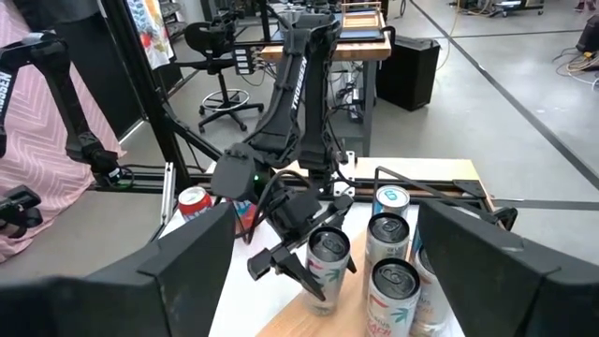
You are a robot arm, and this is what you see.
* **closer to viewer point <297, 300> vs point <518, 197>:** point <297, 300>
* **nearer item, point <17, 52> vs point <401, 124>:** point <17, 52>
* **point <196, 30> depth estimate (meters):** 2.28
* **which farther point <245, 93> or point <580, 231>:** point <245, 93>
